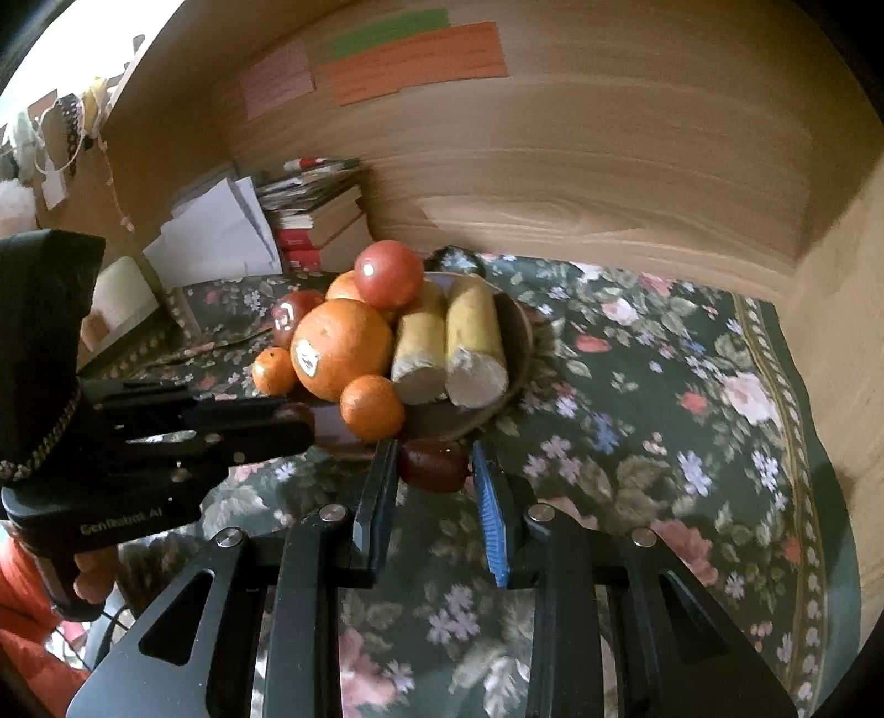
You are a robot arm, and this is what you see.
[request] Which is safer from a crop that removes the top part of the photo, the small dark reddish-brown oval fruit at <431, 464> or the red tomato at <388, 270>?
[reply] The small dark reddish-brown oval fruit
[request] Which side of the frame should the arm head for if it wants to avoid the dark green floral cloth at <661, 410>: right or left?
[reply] Left
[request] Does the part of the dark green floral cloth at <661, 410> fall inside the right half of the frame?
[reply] Yes
